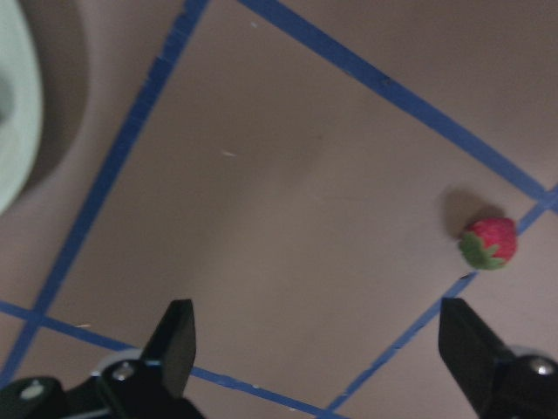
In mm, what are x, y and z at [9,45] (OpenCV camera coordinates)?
(-128, -75, 187)

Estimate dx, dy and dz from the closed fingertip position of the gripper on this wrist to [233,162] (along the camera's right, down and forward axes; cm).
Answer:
(-4.1, -6.4, 6.9)

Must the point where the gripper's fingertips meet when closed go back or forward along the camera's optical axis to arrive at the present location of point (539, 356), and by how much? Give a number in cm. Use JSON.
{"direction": "back", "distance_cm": 5.8}

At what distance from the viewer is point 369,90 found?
0.21m

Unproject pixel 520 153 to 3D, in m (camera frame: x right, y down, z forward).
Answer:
(0.134, -0.031, 0.232)

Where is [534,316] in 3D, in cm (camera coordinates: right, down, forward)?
(18.1, 7.8, 29.5)

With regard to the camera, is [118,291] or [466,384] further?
[118,291]

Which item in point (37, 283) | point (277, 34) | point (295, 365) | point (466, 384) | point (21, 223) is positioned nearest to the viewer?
point (466, 384)

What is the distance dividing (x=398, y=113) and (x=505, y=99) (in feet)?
0.19

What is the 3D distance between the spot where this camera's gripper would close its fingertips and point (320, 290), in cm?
11.7

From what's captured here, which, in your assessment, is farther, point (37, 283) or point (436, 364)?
point (436, 364)

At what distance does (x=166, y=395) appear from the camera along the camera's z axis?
84 millimetres

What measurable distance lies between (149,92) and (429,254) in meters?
0.19

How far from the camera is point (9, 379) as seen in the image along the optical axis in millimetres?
301

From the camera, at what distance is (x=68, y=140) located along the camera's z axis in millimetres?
214

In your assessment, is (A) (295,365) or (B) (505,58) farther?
(A) (295,365)

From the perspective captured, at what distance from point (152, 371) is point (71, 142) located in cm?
15.6

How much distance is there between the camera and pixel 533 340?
1.006 feet

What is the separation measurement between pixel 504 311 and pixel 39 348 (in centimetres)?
33.3

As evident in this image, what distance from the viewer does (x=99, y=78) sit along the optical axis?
0.20 m

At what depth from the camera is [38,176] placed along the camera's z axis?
22.3 centimetres

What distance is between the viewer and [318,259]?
0.860 feet

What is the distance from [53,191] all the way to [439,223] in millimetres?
227

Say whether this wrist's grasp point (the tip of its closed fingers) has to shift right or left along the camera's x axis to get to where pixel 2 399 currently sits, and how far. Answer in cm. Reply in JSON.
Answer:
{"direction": "left", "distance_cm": 7.5}

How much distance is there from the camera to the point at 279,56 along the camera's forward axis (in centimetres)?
20.2

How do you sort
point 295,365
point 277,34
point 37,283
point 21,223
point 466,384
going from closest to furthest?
1. point 466,384
2. point 277,34
3. point 21,223
4. point 37,283
5. point 295,365

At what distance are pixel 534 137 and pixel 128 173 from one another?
0.23m
